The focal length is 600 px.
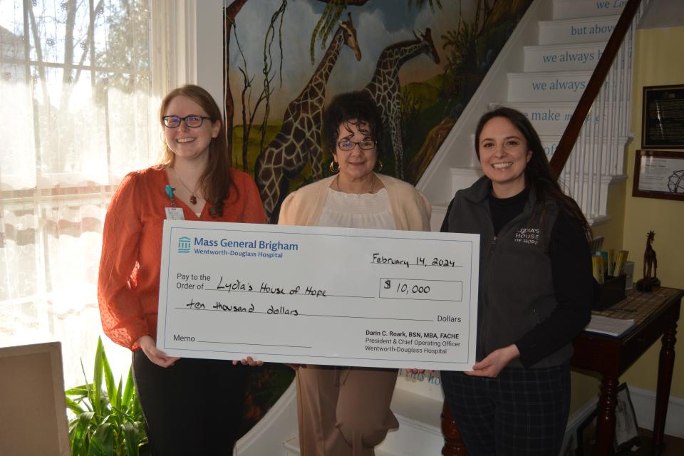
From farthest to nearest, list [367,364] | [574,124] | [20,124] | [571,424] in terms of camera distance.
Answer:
[571,424]
[574,124]
[20,124]
[367,364]

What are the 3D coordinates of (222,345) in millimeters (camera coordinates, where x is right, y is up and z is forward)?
(-324, -318, 1619)

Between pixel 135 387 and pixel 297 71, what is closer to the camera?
pixel 135 387

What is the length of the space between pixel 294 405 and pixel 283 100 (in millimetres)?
1448

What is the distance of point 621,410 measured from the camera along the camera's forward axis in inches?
122

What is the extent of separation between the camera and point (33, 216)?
1999 millimetres

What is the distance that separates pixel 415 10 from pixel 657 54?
1390 mm

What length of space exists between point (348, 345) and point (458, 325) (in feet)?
0.98

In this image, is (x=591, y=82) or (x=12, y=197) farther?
(x=591, y=82)

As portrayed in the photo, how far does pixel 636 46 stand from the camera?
345 cm

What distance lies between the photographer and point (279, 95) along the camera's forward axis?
2.64 metres

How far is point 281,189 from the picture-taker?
2.72 meters

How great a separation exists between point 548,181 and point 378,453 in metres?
1.71

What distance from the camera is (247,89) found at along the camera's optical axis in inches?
98.2

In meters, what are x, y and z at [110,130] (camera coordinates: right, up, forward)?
(-0.84, 0.35, 2.17)

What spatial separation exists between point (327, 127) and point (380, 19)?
5.14ft

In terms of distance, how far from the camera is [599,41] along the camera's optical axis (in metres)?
3.77

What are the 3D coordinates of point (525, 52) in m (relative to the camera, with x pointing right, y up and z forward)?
(1.27, 1.21, 4.13)

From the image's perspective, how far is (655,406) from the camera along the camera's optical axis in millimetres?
3379

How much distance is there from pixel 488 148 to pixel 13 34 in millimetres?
1501

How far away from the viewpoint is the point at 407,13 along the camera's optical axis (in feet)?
10.9

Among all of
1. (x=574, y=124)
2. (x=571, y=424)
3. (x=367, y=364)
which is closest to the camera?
(x=367, y=364)

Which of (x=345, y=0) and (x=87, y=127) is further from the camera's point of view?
(x=345, y=0)
